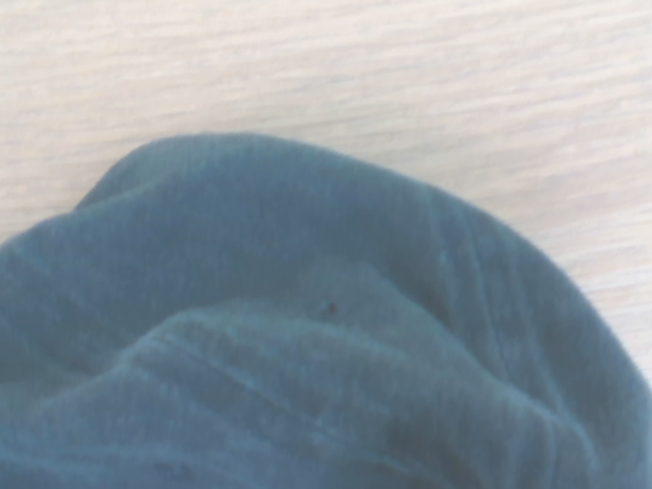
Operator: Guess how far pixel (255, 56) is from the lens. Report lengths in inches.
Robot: The camera is 8.7 in from pixel (255, 56).
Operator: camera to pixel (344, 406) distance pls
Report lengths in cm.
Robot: Estimated at 14.5 cm.
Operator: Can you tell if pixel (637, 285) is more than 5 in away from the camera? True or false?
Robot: true
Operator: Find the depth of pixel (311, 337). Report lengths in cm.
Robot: Roughly 15.0 cm from the viewpoint.
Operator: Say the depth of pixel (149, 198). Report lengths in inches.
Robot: The depth is 7.2 in.
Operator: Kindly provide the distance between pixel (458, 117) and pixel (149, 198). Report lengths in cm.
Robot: approx 8.5 cm
